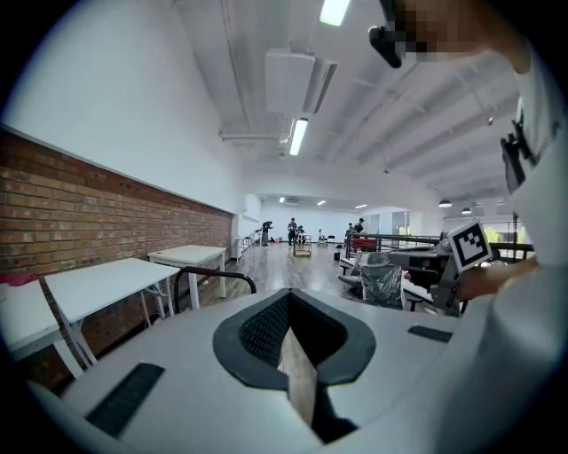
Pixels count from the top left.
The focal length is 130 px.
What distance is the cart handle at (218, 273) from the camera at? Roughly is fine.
Around 26 inches
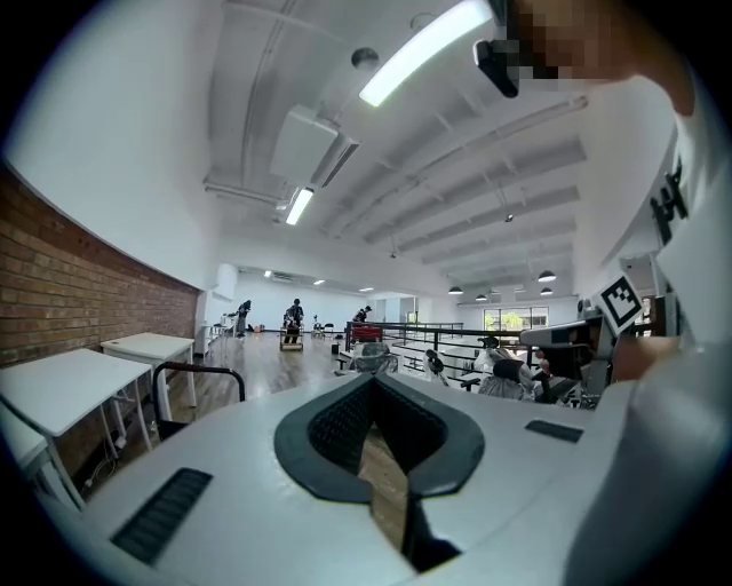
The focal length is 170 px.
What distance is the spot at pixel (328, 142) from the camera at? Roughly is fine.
Around 53 inches
